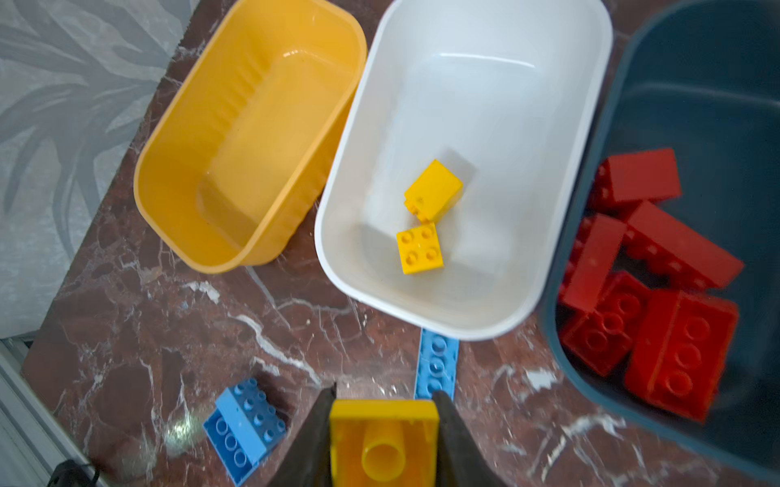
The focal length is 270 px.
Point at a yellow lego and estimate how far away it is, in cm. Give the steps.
Location: (434, 191)
Opposite edges: (417, 179), (449, 208)
Span in pixels = sqrt((449 - 417)^2 + (208 - 179)^2) = 43 px
Actual span: about 3.5 cm
Depth = focal length * actual span / span in pixels = 270 * 3.5 / 43 = 22.0 cm
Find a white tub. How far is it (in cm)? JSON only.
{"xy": [477, 93], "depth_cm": 25.6}
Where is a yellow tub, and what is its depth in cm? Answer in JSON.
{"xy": [237, 158], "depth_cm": 31.9}
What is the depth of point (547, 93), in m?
0.237
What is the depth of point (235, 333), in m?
0.295
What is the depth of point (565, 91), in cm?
21.7
